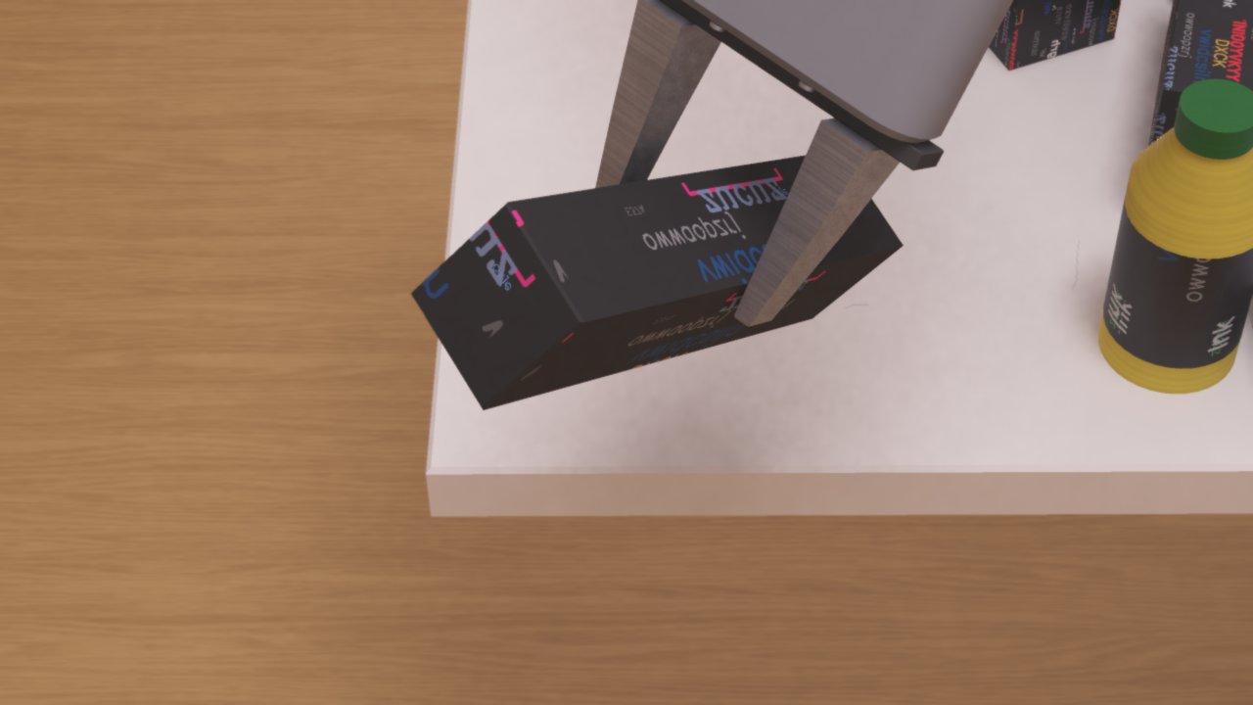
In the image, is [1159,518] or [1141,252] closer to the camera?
[1141,252]

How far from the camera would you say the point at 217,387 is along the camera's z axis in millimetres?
2146

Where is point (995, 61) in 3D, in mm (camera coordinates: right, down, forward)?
(170, -134, 1051)

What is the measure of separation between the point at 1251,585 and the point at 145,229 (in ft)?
3.683

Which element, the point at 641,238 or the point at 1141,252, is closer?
the point at 641,238

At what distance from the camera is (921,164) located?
0.639 m

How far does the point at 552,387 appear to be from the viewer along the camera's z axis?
25.52 inches

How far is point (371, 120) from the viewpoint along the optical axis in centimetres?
240.3

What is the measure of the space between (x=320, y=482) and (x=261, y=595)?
0.438ft

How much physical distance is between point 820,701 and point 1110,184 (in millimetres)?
972

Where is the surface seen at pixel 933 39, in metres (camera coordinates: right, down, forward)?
(0.083, -0.085, 0.620)

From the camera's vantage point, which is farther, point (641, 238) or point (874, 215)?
point (874, 215)

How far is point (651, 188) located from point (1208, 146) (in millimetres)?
264

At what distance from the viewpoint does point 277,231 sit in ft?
7.513

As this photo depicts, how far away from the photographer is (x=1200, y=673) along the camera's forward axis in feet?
6.255

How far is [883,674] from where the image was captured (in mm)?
1911

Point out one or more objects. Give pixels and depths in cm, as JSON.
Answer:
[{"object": "box", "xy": [625, 277], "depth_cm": 62.8}]

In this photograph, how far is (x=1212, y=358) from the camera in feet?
2.940
